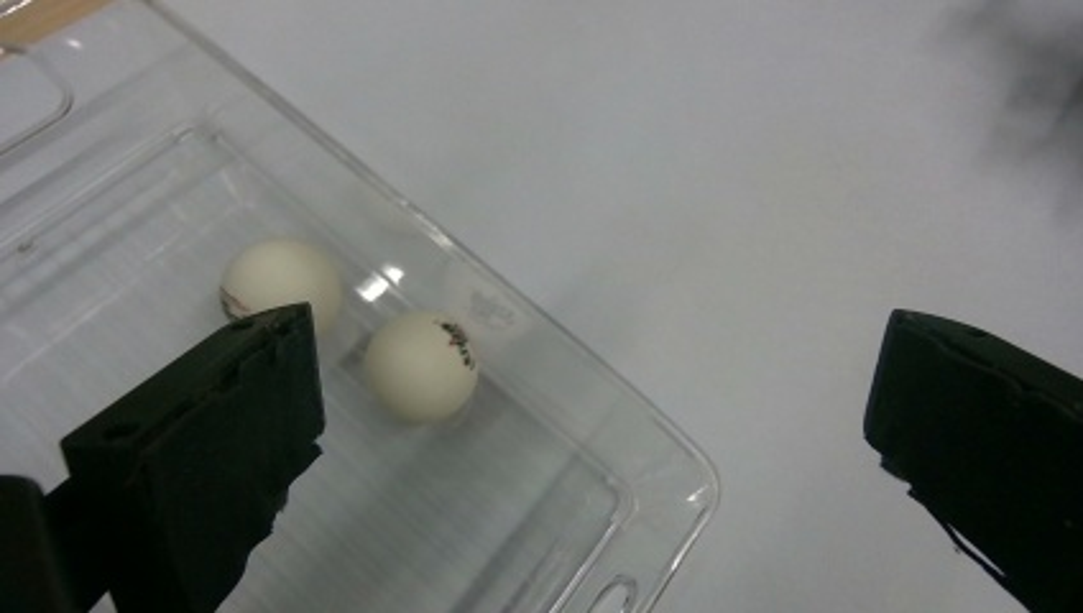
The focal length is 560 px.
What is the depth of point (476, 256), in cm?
24.5
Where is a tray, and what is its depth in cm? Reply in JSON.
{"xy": [532, 504], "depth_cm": 21.4}
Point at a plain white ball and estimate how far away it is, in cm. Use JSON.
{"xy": [279, 274], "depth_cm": 19.8}
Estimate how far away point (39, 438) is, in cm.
19.6
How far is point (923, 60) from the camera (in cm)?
33.2
